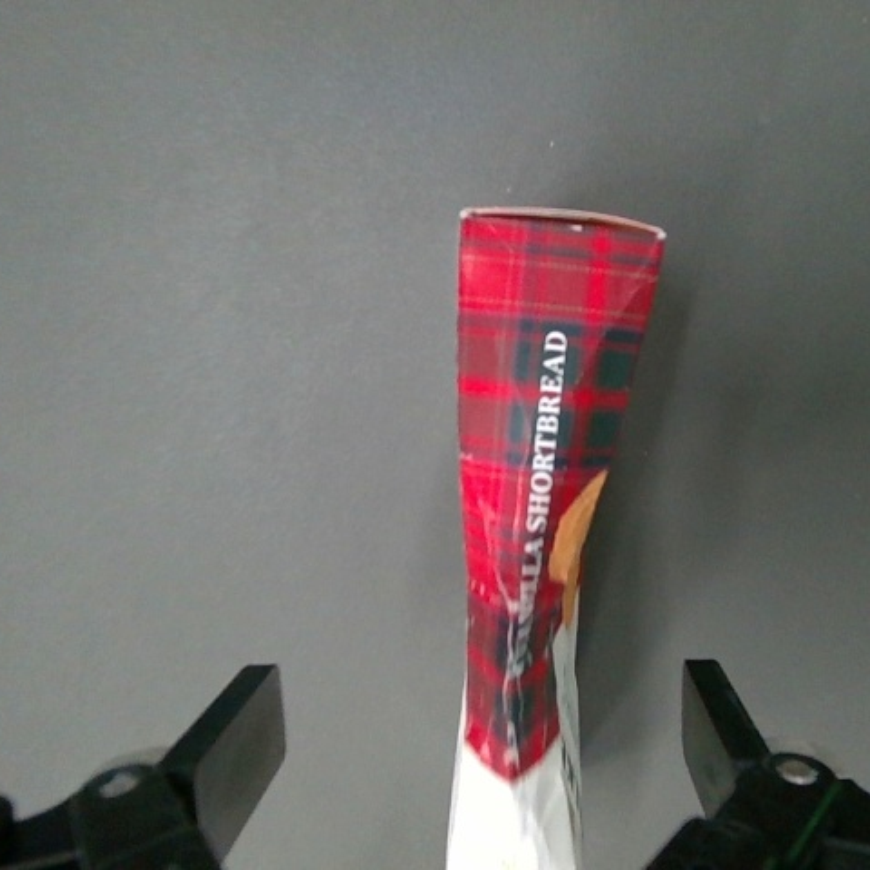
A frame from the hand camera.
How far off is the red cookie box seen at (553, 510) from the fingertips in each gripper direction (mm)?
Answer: right by 17 millimetres, up by 43 millimetres, back by 16 millimetres
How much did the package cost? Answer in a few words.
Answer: Can't tell from the photo.
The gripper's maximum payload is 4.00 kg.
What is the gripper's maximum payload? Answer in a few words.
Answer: 4.00 kg
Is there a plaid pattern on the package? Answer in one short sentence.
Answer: Yes, it has a plaid pattern.
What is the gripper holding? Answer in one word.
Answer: Nothing
